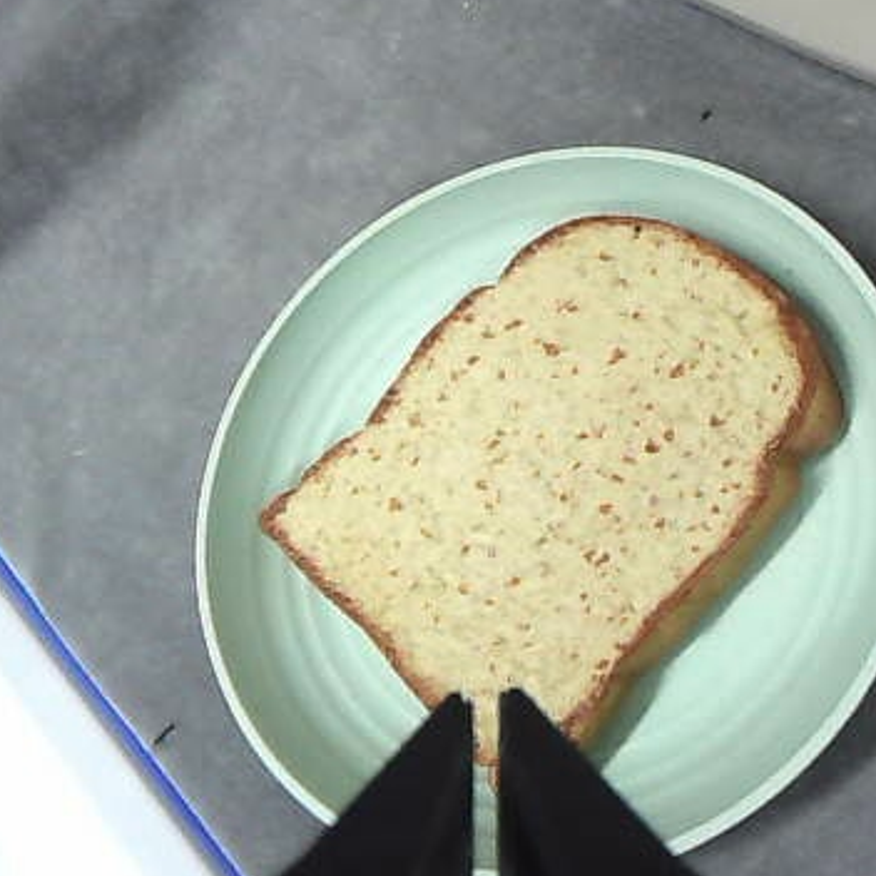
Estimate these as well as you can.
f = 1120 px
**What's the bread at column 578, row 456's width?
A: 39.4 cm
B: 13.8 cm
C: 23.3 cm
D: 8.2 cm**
B

